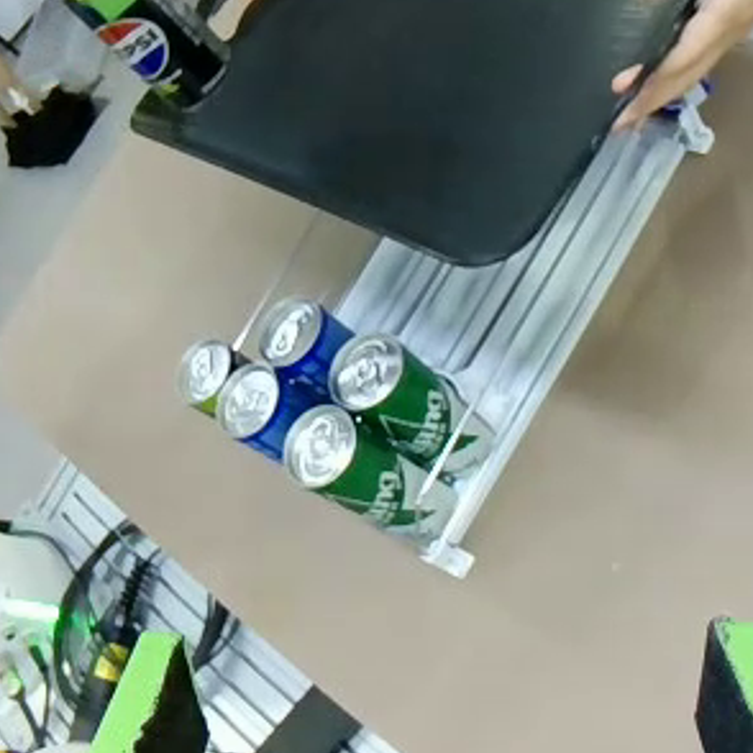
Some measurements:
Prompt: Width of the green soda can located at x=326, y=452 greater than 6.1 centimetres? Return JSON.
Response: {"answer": false}

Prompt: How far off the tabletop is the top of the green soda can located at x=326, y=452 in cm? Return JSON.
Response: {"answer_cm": 14.6}

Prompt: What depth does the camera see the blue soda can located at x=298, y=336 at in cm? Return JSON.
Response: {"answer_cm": 59.5}

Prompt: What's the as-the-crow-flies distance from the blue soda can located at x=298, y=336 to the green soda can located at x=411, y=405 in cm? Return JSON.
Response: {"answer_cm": 9.2}

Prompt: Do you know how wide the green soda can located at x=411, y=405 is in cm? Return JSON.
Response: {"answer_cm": 5.2}

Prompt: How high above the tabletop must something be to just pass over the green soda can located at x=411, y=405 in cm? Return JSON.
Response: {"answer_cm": 14.5}

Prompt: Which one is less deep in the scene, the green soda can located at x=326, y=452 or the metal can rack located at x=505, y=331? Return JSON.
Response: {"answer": "green soda can"}

